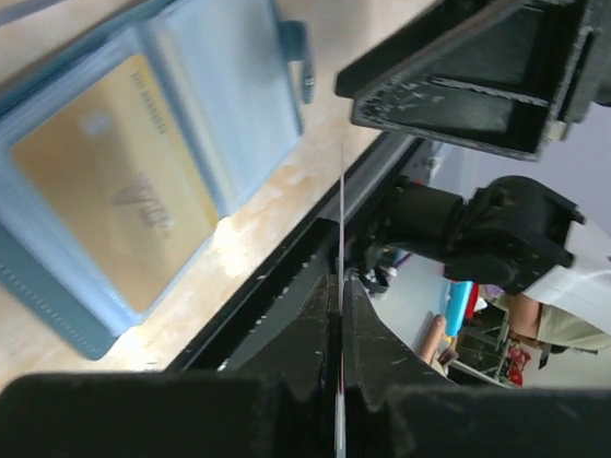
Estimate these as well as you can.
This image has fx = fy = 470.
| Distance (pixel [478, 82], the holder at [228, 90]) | 10.4 centimeters |
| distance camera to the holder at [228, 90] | 20.1 centimeters |
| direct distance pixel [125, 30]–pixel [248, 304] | 18.2 centimeters |
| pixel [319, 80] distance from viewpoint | 28.1 centimeters |
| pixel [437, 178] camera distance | 55.4 centimeters |
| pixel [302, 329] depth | 9.9 centimeters |
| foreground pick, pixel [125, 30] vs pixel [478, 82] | Pixel [125, 30] |
